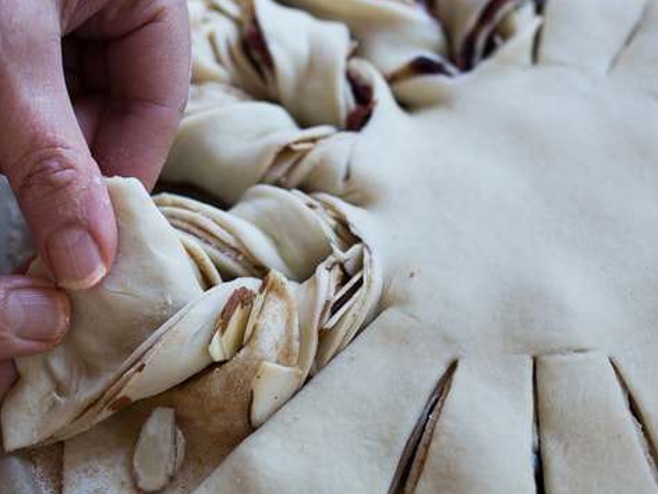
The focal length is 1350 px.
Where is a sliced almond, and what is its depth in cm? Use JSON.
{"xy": [158, 451], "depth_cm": 31.3}
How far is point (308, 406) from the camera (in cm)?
31.2
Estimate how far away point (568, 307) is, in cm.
32.4
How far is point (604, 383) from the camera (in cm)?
31.2
